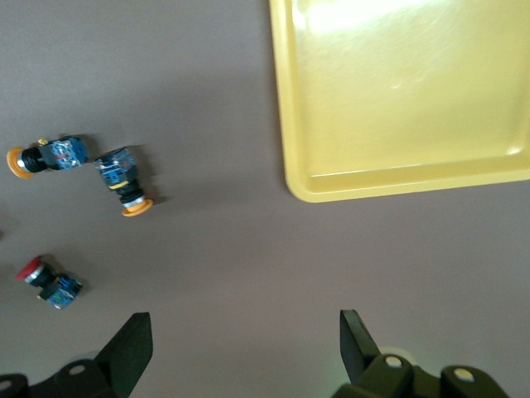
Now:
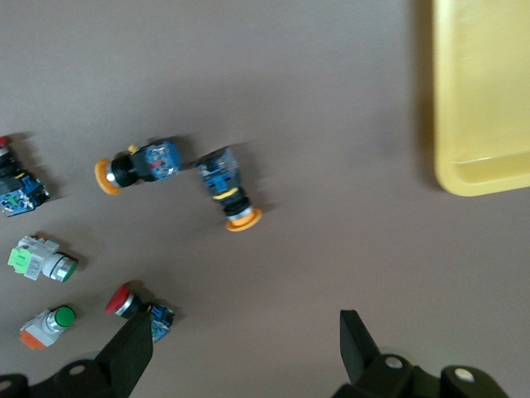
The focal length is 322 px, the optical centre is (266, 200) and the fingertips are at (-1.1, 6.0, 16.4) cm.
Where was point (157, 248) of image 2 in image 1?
[66, 227]
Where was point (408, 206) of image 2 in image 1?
[270, 206]
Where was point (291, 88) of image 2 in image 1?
[176, 104]
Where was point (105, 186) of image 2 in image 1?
[16, 170]
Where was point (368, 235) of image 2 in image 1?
[241, 228]
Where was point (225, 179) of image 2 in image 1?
[118, 173]
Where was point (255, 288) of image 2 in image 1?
[150, 266]
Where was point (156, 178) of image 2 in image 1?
[61, 167]
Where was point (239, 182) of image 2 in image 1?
[134, 176]
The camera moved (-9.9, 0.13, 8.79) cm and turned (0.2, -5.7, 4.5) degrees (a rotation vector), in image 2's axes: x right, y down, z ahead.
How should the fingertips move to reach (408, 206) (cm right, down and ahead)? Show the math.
Match in image 1: (270, 206)
Lens distortion: small
Without the rotation = (270, 206) rotated by (-0.2, 5.7, -4.5) degrees = (303, 206)
Parallax in x = 303 − 408 = -105 px
Pixels from centre = 303 − 266 = 37 px
Depth = (focal length × move right − pixels from centre × move ahead) ÷ parallax = (322 × (-9.9) − 37 × 8.79) ÷ (-105) = (-3187.8 − 325.23) ÷ (-105) = -3513.03 ÷ (-105) = 33.5 cm
Right of the camera = (x − centre x) × depth ÷ focal length = (408 − 266) × 33.5 ÷ 322 = 14.8 cm
Down from the camera = (y − centre y) × depth ÷ focal length = (206 − 200) × 33.5 ÷ 322 = 0.6 cm
From the fingertips = (right, down, depth) − fingertips = (14.8, 0.6, 33.5) − (-1.1, 6.0, 16.4) = (15.9, -5.4, 17.1) cm
If I closed now, would that point be between the fingertips? no
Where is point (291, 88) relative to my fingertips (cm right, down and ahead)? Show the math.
Match in image 1: (176, 104)
Lens distortion: small
Without the rotation = (176, 104) rotated by (-0.2, 5.7, -4.5) degrees = (203, 113)
Parallax in x = 203 − 291 = -88 px
Pixels from centre = 203 − 266 = -63 px
Depth = (focal length × move right − pixels from centre × move ahead) ÷ parallax = (322 × (-9.9) − (-63) × 8.79) ÷ (-88) = (-3187.8 − (-553.77)) ÷ (-88) = -2634.03 ÷ (-88) = 29.9 cm
Right of the camera = (x − centre x) × depth ÷ focal length = (291 − 266) × 29.9 ÷ 322 = 2.3 cm
Down from the camera = (y − centre y) × depth ÷ focal length = (88 − 200) × 29.9 ÷ 322 = -10.4 cm
From the fingertips = (right, down, depth) − fingertips = (2.3, -10.4, 29.9) − (-1.1, 6.0, 16.4) = (3.4, -16.4, 13.5) cm
If I closed now, would that point be between the fingertips? no
